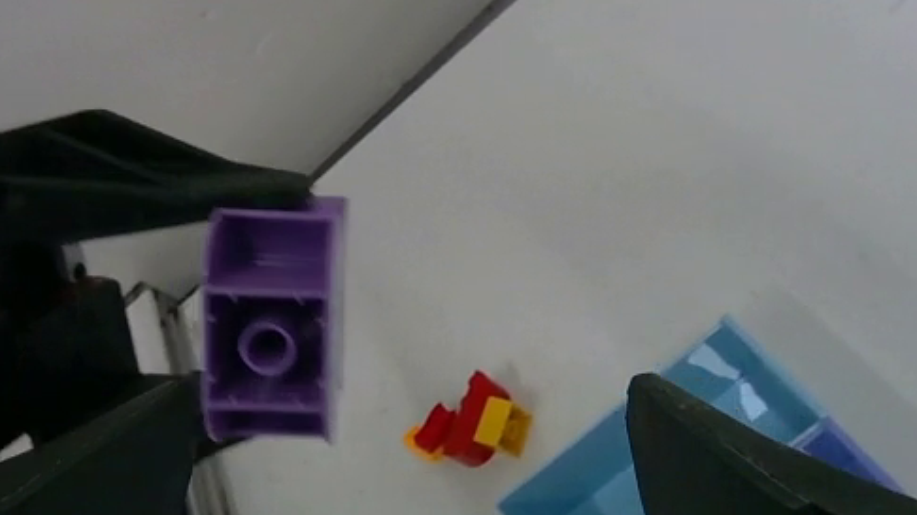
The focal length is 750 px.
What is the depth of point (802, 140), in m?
0.497
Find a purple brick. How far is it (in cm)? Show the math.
Location: (272, 285)
Edge pixels: (206, 317), (338, 319)
Apparent span = √((338 − 206)² + (319 − 317)²) = 132 px
Actual span ≈ 3.4 cm
Distance from the camera = focal length × actual span / apparent span = 750 × 3.4 / 132 = 19.3 cm
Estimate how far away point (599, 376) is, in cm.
50.3
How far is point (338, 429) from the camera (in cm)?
60.8
